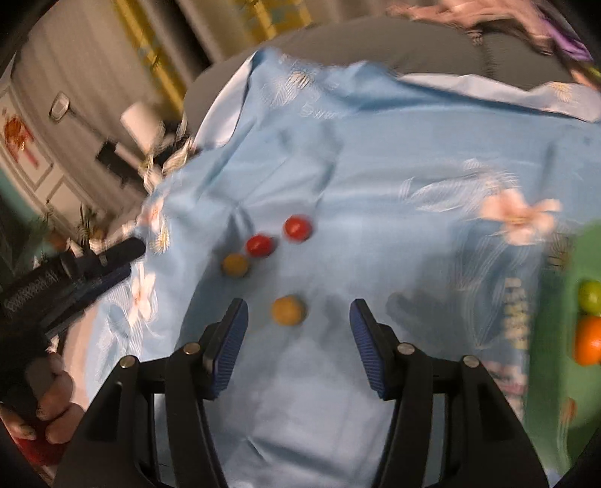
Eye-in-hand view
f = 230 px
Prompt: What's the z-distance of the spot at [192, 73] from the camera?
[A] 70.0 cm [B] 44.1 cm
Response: [A]

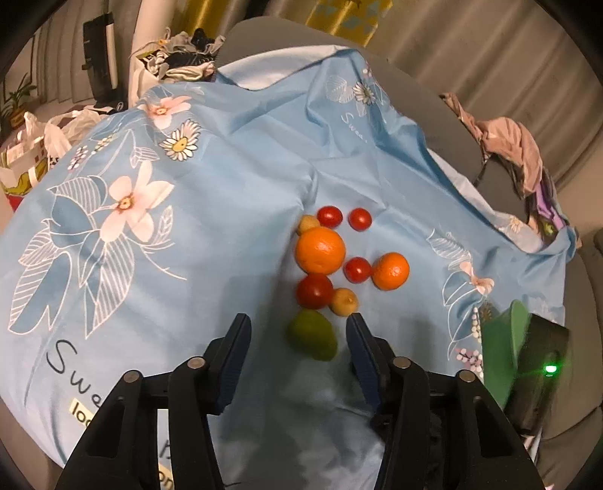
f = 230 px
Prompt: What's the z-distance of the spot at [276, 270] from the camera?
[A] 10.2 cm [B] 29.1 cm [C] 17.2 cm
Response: [C]

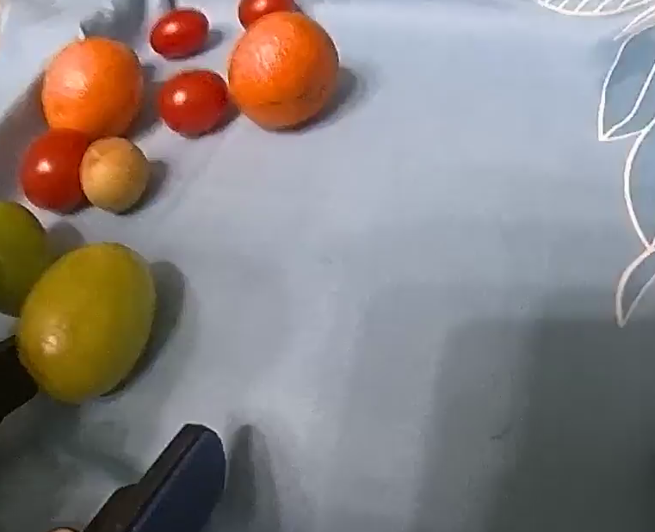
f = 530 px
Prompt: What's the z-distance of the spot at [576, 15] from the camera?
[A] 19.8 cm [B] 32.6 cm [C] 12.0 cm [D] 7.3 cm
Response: [A]

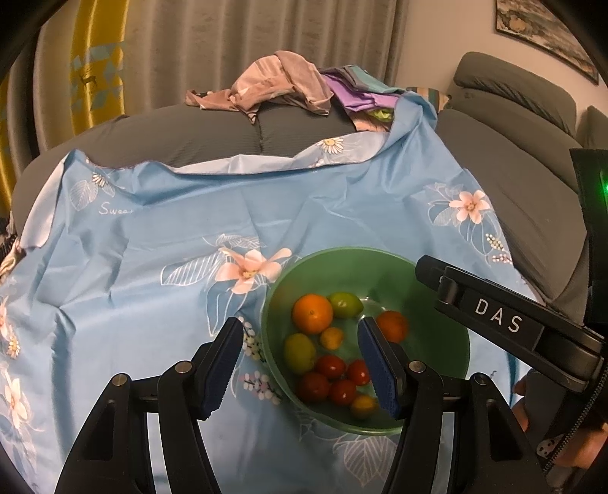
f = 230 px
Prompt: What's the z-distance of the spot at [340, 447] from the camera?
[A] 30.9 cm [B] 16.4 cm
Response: [B]

